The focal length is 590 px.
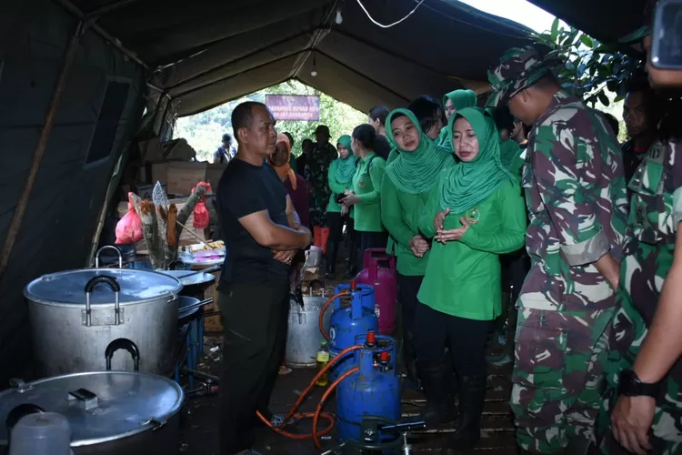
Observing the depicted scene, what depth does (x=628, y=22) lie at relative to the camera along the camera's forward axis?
3941 mm

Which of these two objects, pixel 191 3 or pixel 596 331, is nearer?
pixel 596 331

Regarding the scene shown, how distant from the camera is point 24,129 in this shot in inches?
123

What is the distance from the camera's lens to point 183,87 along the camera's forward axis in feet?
31.8

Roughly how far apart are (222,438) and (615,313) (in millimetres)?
2299

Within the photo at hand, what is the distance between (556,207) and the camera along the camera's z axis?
94.0 inches

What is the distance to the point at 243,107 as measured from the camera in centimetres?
335

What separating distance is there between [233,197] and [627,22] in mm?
2868

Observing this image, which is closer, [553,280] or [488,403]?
[553,280]

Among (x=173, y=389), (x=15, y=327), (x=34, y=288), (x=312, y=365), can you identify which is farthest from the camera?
(x=312, y=365)

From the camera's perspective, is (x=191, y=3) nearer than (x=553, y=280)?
No

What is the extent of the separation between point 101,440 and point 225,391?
4.64 ft

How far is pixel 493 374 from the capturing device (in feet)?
15.9

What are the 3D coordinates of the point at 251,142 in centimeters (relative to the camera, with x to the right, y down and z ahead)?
(-49, -47, 326)

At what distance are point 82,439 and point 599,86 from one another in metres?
4.65

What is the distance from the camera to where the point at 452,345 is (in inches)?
137

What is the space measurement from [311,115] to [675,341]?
14.3 meters

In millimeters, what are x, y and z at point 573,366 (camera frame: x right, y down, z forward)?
(961, 574, 2457)

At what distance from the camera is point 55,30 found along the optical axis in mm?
3283

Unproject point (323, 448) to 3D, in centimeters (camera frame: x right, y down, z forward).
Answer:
(-11, 133, 359)

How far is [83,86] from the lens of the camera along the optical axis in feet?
13.2

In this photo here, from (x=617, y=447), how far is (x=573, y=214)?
93cm

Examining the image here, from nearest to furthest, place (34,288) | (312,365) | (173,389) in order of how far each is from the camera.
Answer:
(173,389)
(34,288)
(312,365)
